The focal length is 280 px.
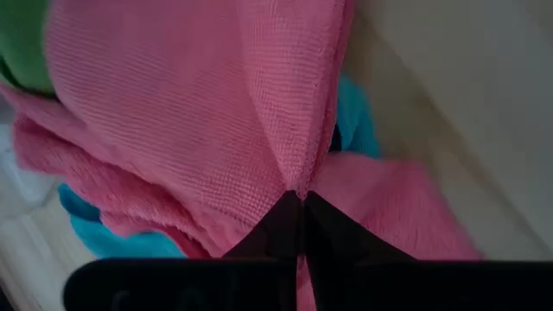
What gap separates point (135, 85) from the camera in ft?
0.437

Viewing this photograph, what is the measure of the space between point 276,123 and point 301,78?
0.020m

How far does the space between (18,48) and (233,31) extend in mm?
117

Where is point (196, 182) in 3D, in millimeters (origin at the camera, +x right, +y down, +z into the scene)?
(-37, 11, 127)

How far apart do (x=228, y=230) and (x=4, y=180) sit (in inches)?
12.51

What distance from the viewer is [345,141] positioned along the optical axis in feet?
0.438

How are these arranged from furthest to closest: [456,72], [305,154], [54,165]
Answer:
[54,165]
[456,72]
[305,154]

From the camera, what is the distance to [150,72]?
5.22 inches

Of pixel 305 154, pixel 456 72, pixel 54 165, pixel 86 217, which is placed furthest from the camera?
pixel 86 217

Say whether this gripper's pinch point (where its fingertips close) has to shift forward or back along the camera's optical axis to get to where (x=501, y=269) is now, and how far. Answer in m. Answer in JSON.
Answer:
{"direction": "back", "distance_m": 0.075}

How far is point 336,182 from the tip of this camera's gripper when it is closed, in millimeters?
29

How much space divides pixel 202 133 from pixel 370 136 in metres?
0.082

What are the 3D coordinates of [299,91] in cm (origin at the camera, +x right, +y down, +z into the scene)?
(0.8, -2.5, 10.6)

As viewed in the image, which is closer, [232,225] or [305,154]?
[305,154]

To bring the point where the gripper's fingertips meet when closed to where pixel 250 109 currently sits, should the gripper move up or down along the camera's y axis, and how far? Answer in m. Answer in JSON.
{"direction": "up", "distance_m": 0.040}

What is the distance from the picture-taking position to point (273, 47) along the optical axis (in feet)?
0.359

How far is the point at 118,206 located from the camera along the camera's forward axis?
0.162 m

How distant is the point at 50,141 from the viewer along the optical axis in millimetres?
168

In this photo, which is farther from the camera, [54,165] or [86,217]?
[86,217]

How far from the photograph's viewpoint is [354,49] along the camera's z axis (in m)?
0.139

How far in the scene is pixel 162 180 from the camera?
0.139 metres

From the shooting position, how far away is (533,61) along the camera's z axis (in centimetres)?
11.4

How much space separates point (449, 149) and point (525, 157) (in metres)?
0.029

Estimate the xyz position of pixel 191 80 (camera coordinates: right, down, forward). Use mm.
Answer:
(-41, -36, 131)

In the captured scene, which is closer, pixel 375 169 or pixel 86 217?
pixel 375 169

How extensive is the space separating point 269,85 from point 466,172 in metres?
0.101

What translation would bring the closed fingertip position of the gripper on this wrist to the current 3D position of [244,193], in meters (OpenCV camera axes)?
(-0.025, -0.004, 0.010)
